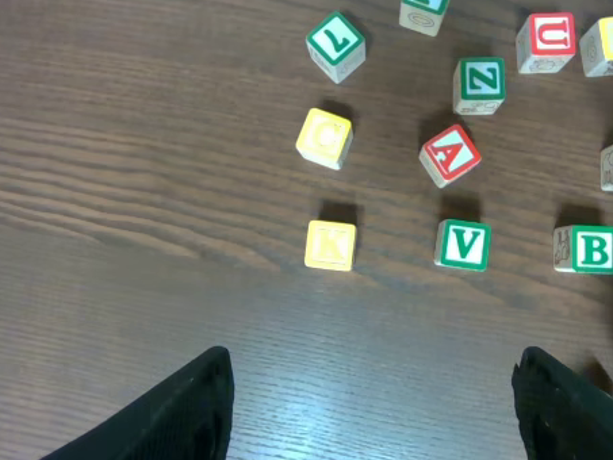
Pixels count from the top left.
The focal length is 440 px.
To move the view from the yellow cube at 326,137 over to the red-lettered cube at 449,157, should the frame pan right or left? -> Right
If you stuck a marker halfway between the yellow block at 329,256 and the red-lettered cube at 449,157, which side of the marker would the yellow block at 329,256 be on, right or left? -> Left
